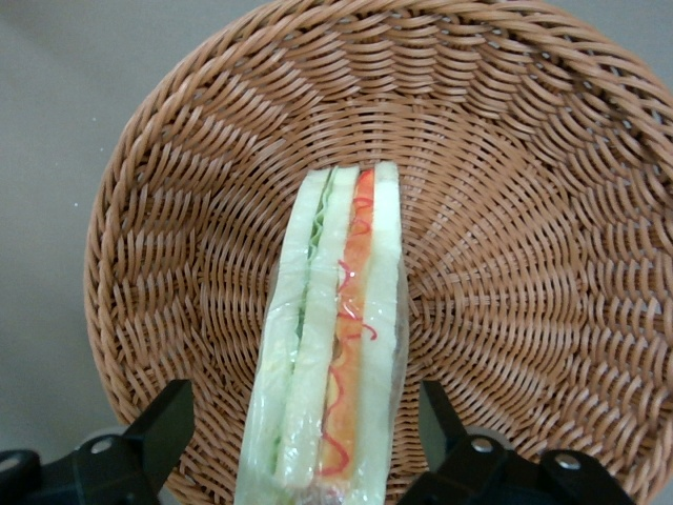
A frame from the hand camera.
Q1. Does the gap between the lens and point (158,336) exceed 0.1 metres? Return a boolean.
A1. true

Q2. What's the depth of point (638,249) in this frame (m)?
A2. It's roughly 0.187 metres from the lens.

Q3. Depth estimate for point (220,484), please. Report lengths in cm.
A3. Somewhere near 22.7 centimetres.

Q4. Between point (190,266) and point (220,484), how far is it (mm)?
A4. About 124 millimetres.

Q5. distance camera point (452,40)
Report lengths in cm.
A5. The depth is 17.2 centimetres.

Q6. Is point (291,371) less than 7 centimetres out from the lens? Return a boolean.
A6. false

